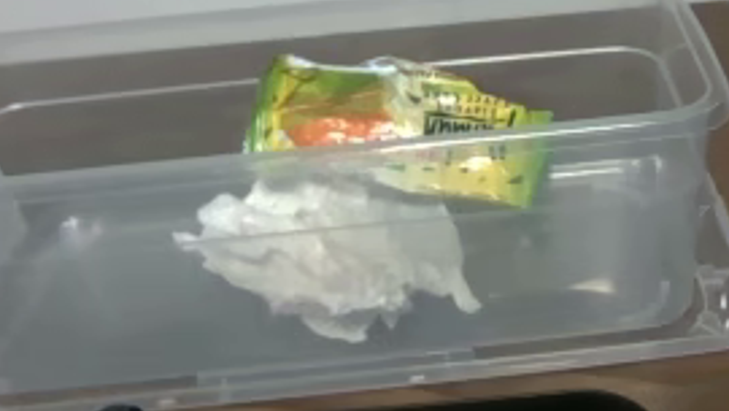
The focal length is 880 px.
the crumpled tissue at column 333, row 255 camera depth	12.2 in
depth of the spot at pixel column 103, row 147	17.3 in
range to the spot at pixel column 549, row 12	14.8 in
nearer of the spot at pixel column 249, row 388 and the spot at pixel column 635, row 152	the spot at pixel column 635, row 152
proximity winner the spot at pixel column 14, row 247 vs the spot at pixel column 390, row 47	the spot at pixel column 14, row 247
depth of the spot at pixel column 149, row 117	16.9 in
Distance (the crumpled tissue at column 333, row 255, the spot at pixel column 14, row 247)	4.0 in
